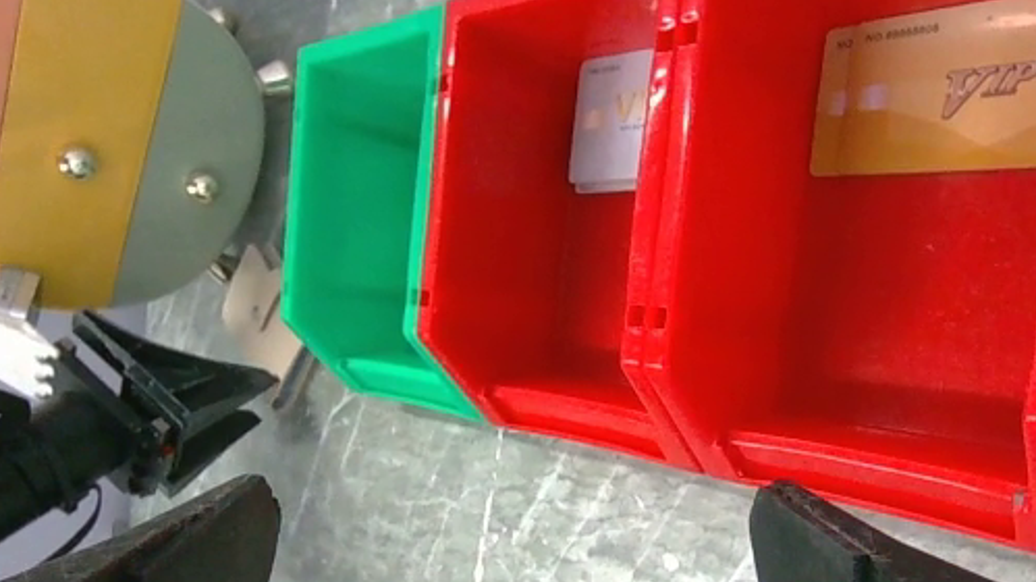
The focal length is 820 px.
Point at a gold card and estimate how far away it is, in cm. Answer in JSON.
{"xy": [941, 90], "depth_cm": 27.2}
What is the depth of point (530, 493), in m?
0.414
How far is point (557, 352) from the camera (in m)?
0.389
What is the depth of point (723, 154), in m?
0.265
